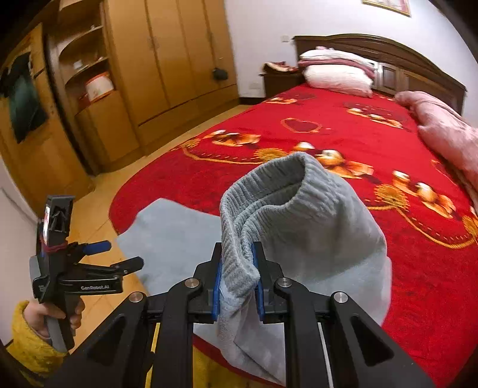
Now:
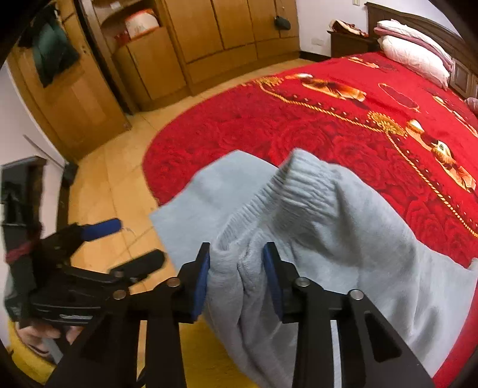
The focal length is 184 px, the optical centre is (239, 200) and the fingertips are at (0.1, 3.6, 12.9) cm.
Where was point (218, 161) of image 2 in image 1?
[150, 205]
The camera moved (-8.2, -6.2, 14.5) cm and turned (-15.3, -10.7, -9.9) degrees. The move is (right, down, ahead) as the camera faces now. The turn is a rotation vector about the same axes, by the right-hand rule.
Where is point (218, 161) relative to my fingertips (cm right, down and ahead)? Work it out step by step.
Match in image 1: (150, 205)
Lens distortion: too large to triangulate
Depth by eye ≈ 20.1 cm
Right of the camera = (x - centre x) · depth / focal length = (218 - 239) · 20.1 / 184 = -2.3 cm
Down from the camera = (y - centre y) · depth / focal length = (161 - 200) · 20.1 / 184 = -4.3 cm
Offset = (right, down, depth) - fingertips = (-2.3, -4.3, 20.1) - (0.1, 3.6, 12.9) = (-2.4, -7.9, 7.2) cm
Is that point where the fingertips would close? no
